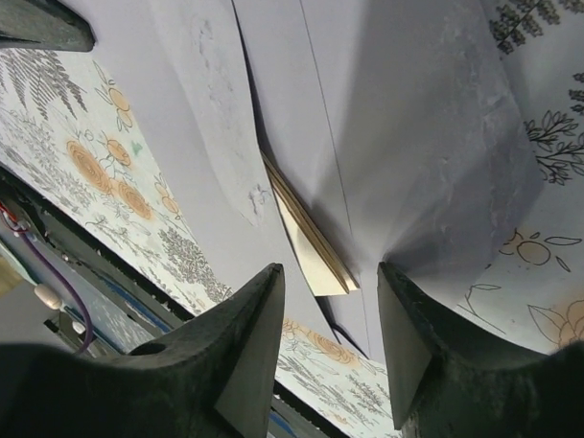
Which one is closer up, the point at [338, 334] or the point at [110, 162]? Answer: Should be the point at [338, 334].
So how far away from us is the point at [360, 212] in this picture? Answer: It's 13.8 centimeters away.
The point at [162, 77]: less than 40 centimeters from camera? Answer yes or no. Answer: Yes
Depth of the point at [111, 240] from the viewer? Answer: It's about 35.4 centimeters away.
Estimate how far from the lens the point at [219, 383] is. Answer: Somewhere near 6.6 centimeters.
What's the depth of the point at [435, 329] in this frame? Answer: Somewhere near 8.2 centimeters.
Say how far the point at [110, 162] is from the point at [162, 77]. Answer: Looks like 10.6 centimeters.
